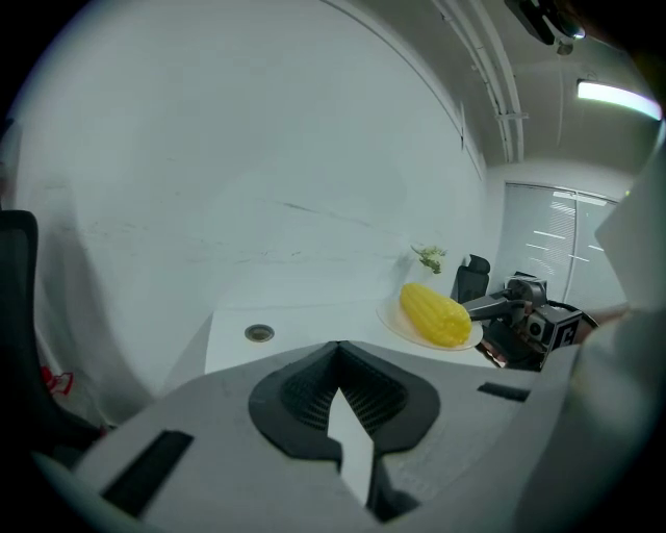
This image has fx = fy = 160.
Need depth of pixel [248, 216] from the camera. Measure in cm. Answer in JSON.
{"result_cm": 38.0}

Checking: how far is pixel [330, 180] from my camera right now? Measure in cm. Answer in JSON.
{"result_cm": 47.5}

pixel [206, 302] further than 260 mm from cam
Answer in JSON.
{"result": true}

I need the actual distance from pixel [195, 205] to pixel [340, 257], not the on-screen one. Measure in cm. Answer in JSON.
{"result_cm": 47.5}

